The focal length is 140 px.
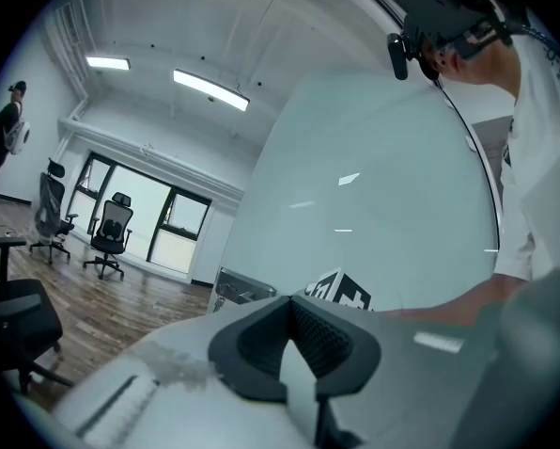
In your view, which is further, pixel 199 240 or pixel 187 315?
pixel 199 240

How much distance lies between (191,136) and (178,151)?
37.2 cm

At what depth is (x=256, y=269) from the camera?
375 mm

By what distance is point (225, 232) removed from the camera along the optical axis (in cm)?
260.9

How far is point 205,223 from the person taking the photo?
2432mm

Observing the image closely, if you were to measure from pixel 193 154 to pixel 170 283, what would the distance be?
7.467 ft

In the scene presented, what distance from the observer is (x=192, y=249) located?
95.23 inches

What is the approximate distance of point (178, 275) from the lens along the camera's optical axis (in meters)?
2.186

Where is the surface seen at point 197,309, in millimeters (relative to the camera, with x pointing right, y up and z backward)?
(-1100, -1134, -1598)

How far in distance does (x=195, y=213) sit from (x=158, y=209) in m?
0.719

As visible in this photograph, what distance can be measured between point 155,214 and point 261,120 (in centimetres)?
255.9

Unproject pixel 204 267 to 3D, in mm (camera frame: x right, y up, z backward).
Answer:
(-1379, -792, -2375)

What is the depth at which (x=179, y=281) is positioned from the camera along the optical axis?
6.919 feet

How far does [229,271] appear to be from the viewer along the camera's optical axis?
0.343 metres

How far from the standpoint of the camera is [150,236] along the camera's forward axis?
2071 mm

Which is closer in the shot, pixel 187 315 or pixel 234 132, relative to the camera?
pixel 187 315

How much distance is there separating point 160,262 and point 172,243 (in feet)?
1.405

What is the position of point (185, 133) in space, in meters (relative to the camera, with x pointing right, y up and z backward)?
(-1.797, 1.717, -2.129)

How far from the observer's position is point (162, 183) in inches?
86.14

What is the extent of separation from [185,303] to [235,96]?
108.36 inches

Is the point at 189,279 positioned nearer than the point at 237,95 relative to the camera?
No
